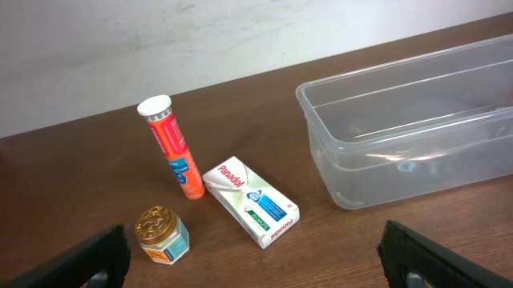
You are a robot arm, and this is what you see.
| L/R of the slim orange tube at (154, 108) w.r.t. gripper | Left. |
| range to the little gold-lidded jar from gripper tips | 17.9 centimeters. |
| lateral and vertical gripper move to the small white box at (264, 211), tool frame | Right by 0.8 centimeters / down by 10.7 centimeters. |
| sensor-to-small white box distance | 26.7 centimeters. |
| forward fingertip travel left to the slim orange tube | 17.5 centimeters. |
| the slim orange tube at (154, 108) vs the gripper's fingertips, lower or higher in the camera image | Higher. |
